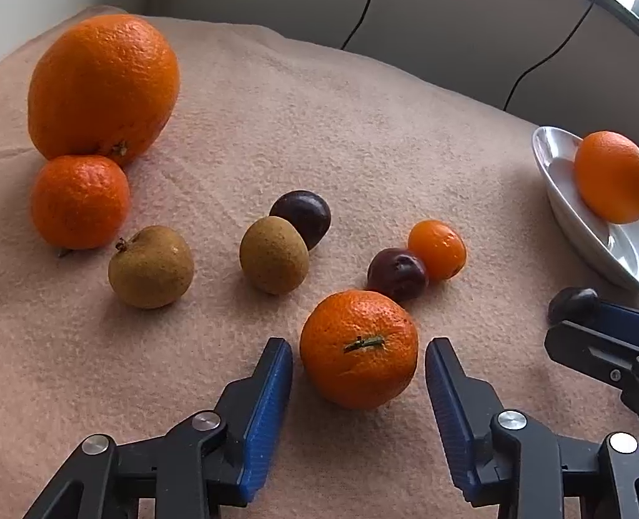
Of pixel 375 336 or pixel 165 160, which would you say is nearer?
pixel 375 336

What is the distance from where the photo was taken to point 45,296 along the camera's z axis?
113mm

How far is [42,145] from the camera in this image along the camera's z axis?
126 mm

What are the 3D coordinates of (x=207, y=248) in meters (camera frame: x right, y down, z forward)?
(-0.044, -0.004, 0.147)

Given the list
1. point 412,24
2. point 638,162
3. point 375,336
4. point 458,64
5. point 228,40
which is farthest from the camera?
point 458,64

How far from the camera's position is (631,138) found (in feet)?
1.55

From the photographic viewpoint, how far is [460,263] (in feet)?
0.52

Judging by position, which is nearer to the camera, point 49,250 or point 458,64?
point 49,250

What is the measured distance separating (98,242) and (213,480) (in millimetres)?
99

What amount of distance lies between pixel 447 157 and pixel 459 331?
0.432ft

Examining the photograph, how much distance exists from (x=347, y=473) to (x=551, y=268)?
0.17 metres

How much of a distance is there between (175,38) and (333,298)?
257 millimetres

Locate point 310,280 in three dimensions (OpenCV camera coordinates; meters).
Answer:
(-0.004, 0.008, 0.152)

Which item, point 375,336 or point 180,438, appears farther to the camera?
point 375,336

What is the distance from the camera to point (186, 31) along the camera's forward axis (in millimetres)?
261

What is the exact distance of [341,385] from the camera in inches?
4.08

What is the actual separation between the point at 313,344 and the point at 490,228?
5.58 inches

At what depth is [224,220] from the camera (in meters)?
0.16

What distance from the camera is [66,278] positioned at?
120 mm

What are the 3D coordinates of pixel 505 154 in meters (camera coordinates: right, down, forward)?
(0.142, -0.081, 0.263)

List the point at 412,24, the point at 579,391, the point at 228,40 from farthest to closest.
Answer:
the point at 412,24
the point at 228,40
the point at 579,391

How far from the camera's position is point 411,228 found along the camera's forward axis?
16.7 cm

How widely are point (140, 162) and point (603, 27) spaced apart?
0.57m
